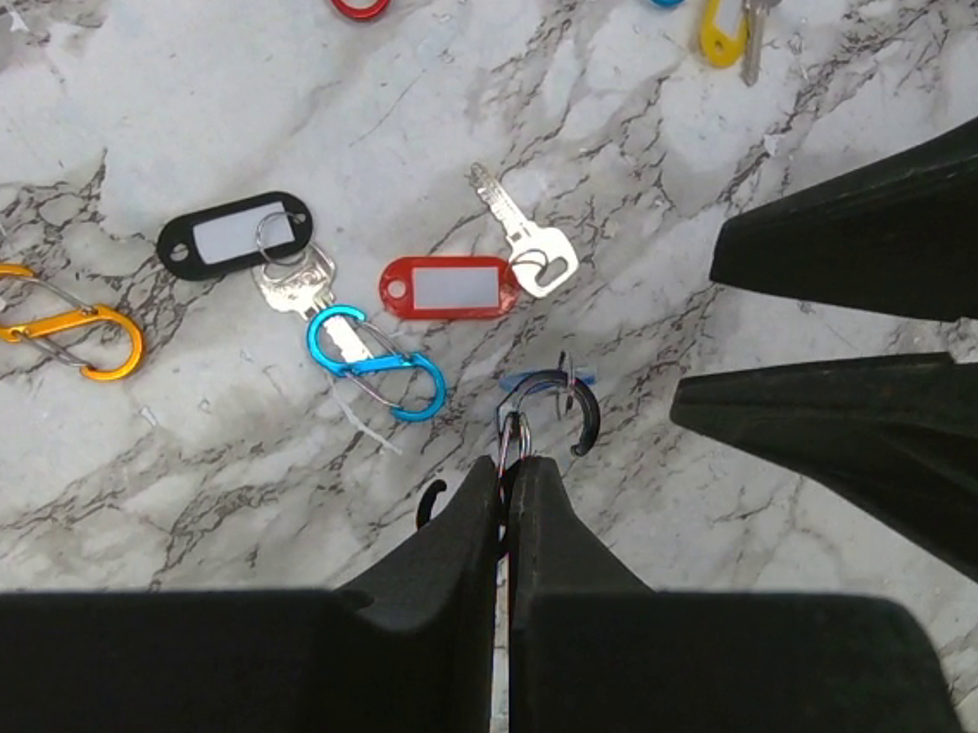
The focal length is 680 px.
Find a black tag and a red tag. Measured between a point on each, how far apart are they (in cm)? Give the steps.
Black tag: pixel (200, 245), depth: about 21.7 cm
Red tag: pixel (420, 285), depth: about 23.5 cm
Difference across the image: about 6.9 cm
Depth difference = 23.5 - 21.7 = 1.8 cm
Distance = sqrt(difference across the image^2 + depth difference^2) = sqrt(6.9^2 + 1.8^2) = 7.1 cm
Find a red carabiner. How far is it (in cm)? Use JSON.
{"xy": [373, 12], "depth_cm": 22.7}
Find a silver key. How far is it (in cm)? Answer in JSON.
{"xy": [537, 245], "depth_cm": 24.7}
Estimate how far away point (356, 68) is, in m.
0.23
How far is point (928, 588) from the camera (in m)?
0.29
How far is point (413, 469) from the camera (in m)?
0.24
